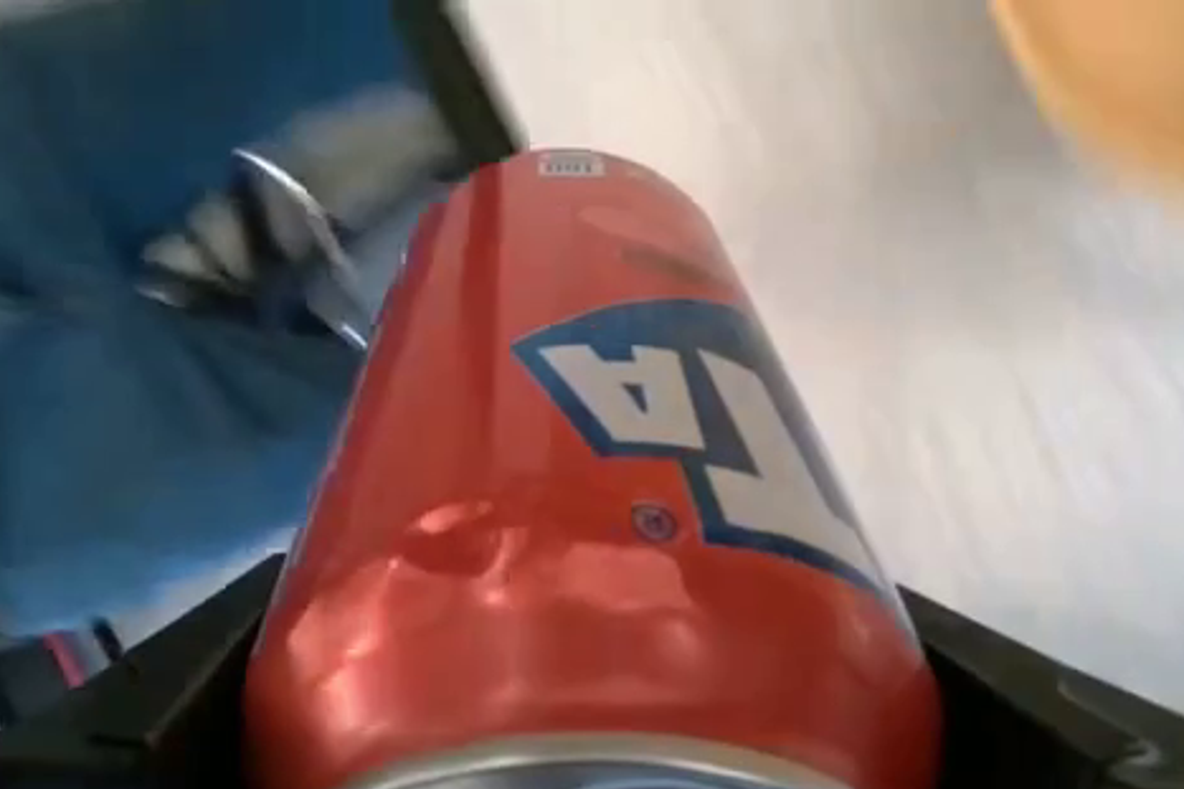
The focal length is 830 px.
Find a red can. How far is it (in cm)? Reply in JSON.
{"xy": [592, 696], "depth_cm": 5.8}
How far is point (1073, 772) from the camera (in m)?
0.062
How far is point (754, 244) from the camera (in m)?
0.266
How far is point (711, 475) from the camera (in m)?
0.070
